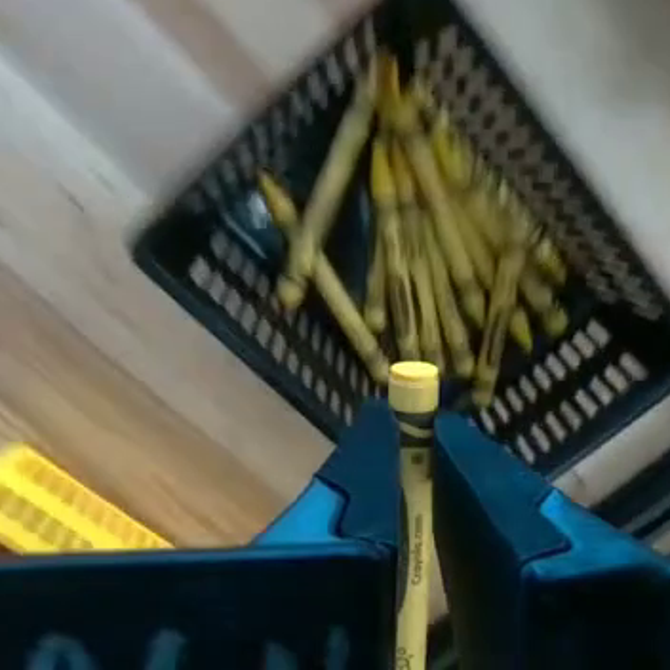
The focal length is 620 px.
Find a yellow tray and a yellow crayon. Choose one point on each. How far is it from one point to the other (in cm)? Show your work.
Yellow tray: at (18, 501), depth ≈ 22.2 cm
Yellow crayon: at (354, 120), depth ≈ 20.2 cm
Gap across the image ≈ 17.9 cm
Depth gap = 22.2 - 20.2 = 2.0 cm
Total distance = √(gap across the image² + depth gap²) = √(17.9² + 2.0²) = 18.0 cm
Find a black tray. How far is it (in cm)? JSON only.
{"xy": [592, 375], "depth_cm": 23.0}
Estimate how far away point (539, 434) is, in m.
0.23
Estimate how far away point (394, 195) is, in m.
0.21
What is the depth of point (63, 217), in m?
0.22
